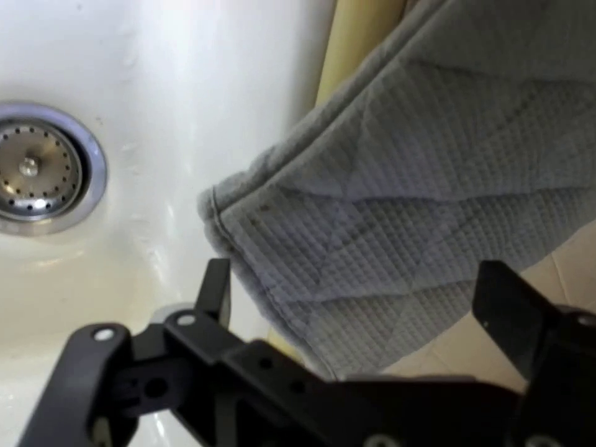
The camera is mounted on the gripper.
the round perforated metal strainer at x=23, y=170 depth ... 34.3 centimetres
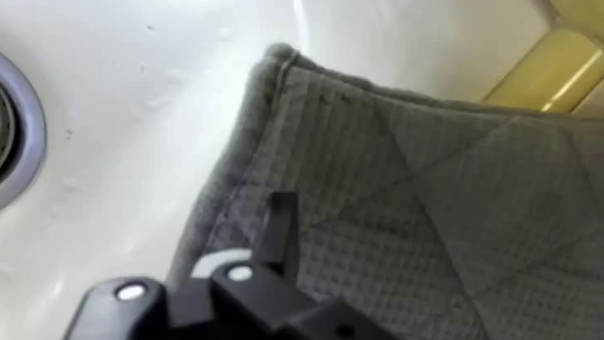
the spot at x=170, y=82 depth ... 35.3 centimetres
